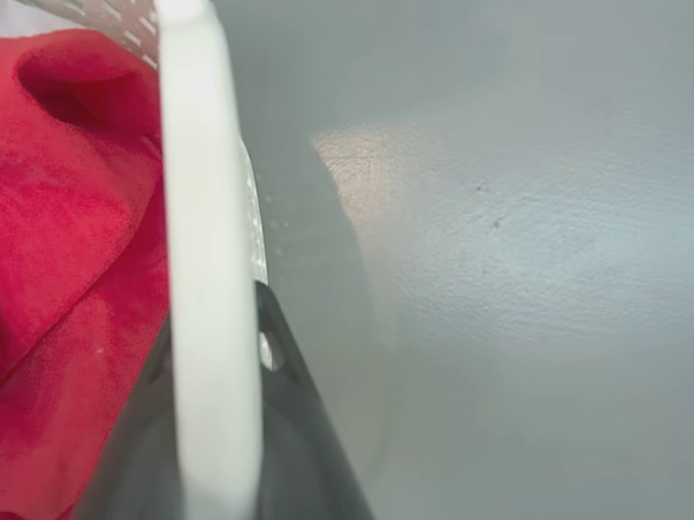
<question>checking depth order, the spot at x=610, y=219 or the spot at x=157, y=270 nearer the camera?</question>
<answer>spot at x=157, y=270</answer>
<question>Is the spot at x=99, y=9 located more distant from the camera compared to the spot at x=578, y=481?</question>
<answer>no</answer>
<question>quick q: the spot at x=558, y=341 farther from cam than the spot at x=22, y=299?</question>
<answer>yes</answer>
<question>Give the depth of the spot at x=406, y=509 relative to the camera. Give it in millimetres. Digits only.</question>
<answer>227</answer>
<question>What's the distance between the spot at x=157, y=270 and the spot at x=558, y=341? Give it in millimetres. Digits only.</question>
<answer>157</answer>
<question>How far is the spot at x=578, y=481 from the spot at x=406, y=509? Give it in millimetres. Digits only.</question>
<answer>64</answer>
